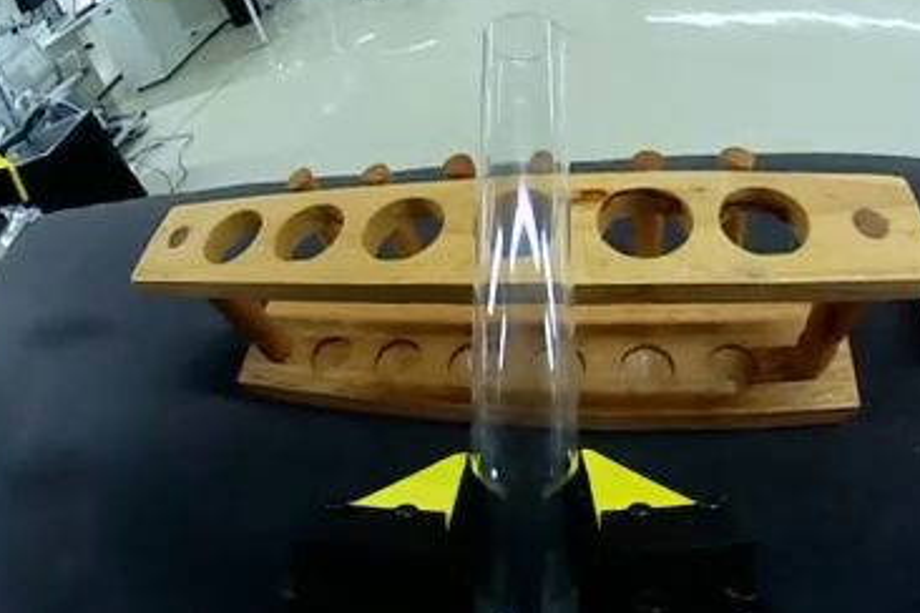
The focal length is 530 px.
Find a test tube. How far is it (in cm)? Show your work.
Location: (524, 340)
Edge pixels: (473, 434), (576, 434)
Size in pixels = 576 − 473 = 103 px
Actual size ≈ 1.9 cm
Distance from the camera = focal length × actual size ÷ size in pixels = 530 × 1.9 ÷ 103 = 9.8 cm
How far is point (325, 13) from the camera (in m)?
2.776
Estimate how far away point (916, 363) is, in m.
0.168
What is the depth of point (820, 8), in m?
2.064
